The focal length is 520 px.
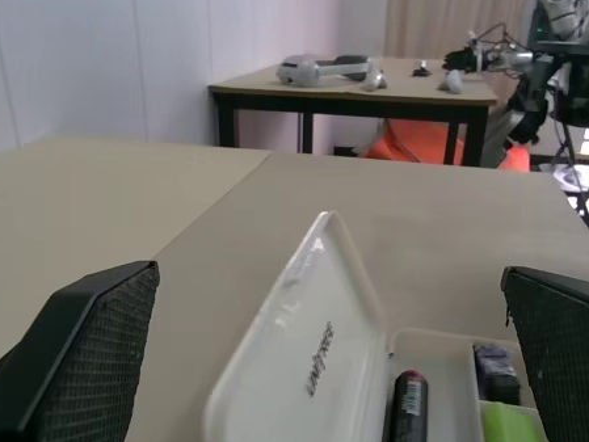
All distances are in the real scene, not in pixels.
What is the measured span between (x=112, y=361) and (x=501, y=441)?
0.713 ft

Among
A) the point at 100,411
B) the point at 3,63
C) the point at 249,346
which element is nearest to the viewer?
the point at 100,411

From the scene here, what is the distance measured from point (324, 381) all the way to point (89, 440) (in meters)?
0.177

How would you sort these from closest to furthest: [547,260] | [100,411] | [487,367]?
[100,411] < [487,367] < [547,260]

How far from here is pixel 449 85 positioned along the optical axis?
1.465 metres

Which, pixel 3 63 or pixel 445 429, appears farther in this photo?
pixel 3 63

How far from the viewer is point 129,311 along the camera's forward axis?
0.086 meters

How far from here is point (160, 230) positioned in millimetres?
517

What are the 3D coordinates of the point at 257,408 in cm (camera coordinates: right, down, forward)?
(-1.3, 6.3, 16.9)

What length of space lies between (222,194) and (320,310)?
388 mm

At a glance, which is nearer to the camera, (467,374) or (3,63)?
(467,374)

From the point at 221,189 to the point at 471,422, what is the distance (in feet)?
1.465

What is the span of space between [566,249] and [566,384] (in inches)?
18.00

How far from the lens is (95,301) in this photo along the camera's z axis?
7.3 centimetres

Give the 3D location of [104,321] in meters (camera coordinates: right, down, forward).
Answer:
(-0.028, 0.015, 0.074)

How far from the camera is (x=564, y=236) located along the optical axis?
517 millimetres

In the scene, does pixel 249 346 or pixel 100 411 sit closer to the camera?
pixel 100 411

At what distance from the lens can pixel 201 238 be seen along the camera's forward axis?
0.501 metres

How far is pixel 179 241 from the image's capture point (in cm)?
49.0

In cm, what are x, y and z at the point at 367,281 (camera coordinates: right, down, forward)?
(4.6, 3.9, 32.8)

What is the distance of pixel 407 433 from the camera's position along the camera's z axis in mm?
240

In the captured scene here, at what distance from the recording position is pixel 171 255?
0.461m

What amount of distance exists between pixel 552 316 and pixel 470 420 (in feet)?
0.696
